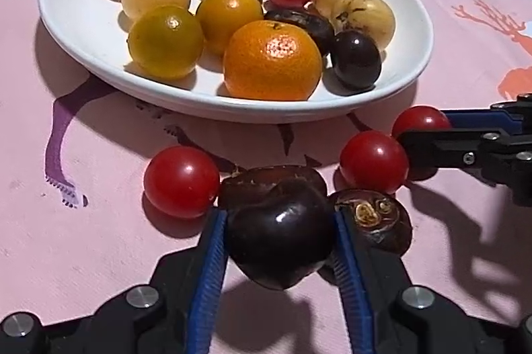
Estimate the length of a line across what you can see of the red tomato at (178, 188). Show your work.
Physical size ≈ 2.7 cm
Opposite edges: (172, 216), (189, 148)
Size in pixels = √((189 - 172)² + (216 - 148)²) = 70 px
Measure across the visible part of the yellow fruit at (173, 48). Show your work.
Physical size ≈ 3.6 cm
Opposite edges: (142, 17), (194, 68)
Size in pixels = √((194 - 142)² + (68 - 17)²) = 73 px
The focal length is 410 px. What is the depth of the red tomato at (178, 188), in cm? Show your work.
Depth = focal length · physical size / size in pixels = 410 · 2.7 / 70 = 15.8 cm
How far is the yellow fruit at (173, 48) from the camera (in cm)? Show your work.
Depth = focal length · physical size / size in pixels = 410 · 3.6 / 73 = 20.2 cm
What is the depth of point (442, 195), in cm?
20.0
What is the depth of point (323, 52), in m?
0.23
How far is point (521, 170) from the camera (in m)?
0.13
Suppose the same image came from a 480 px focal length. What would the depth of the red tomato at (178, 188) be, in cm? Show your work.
Depth = focal length · physical size / size in pixels = 480 · 2.7 / 70 = 18.5 cm
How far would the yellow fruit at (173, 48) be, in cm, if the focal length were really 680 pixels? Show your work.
Depth = focal length · physical size / size in pixels = 680 · 3.6 / 73 = 33.5 cm
